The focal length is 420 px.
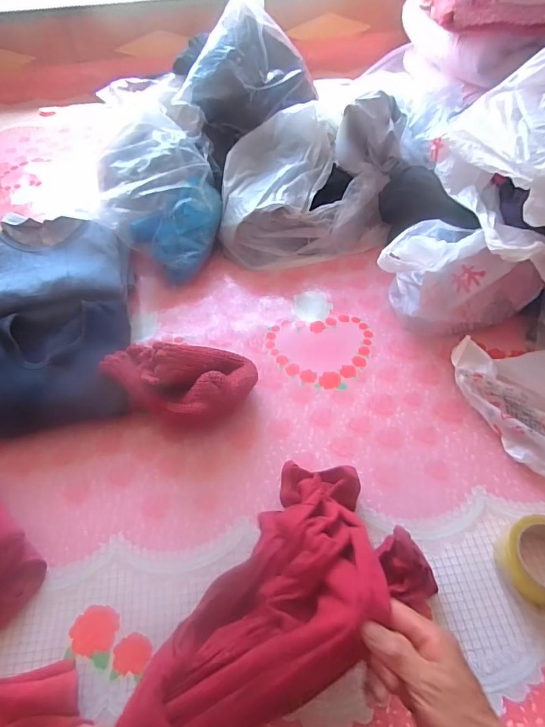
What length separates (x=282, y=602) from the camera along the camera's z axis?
0.395m

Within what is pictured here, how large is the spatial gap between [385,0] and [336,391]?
5.042 feet

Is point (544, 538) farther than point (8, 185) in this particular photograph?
No

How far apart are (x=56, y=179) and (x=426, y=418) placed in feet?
3.809

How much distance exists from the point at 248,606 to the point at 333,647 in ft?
0.467

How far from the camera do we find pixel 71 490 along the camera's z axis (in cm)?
61.5

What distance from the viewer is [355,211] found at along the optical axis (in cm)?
90.2

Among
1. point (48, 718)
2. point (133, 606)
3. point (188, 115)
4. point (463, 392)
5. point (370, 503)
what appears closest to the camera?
point (48, 718)

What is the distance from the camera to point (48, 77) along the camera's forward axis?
1.455 meters

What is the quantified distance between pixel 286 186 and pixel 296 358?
1.212 feet

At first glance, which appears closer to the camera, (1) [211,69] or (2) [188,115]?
(1) [211,69]

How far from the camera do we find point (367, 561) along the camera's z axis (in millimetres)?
404

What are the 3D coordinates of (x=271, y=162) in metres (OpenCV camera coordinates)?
(-0.004, -0.440, 0.920)

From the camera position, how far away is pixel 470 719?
11.88 inches

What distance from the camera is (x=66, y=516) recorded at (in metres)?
0.591

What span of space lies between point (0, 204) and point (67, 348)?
684mm

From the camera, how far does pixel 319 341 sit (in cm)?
78.9

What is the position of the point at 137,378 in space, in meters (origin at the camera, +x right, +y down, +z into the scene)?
(-0.216, 0.023, 0.658)

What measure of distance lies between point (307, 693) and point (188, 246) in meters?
0.761

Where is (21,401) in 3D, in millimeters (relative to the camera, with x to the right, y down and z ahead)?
(-419, 62, 682)

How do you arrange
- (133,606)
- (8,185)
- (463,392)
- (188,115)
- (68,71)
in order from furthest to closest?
(68,71)
(8,185)
(188,115)
(463,392)
(133,606)

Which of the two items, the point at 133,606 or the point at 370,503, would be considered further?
the point at 370,503

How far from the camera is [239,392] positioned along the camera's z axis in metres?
0.659
